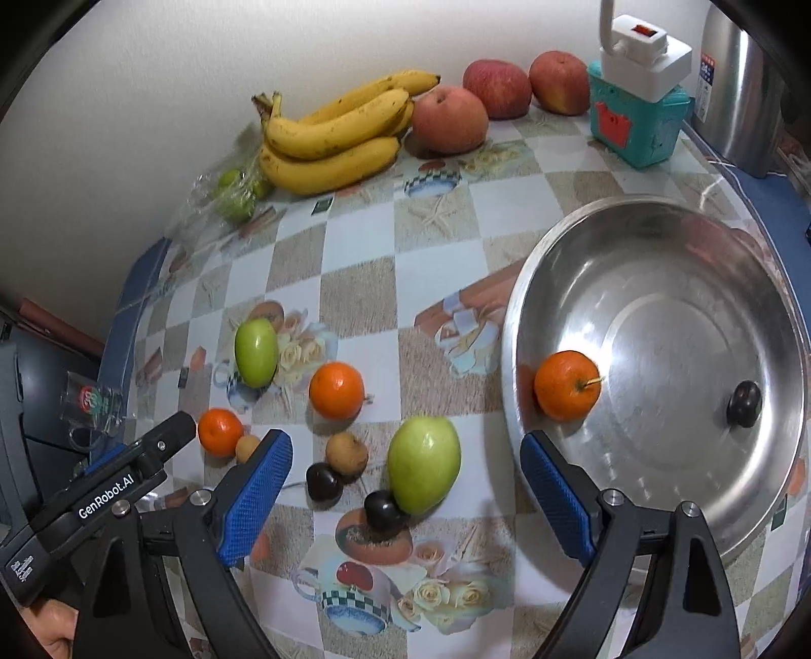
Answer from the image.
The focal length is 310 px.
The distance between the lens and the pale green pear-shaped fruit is 0.143 metres.
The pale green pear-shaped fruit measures 0.038 metres across.
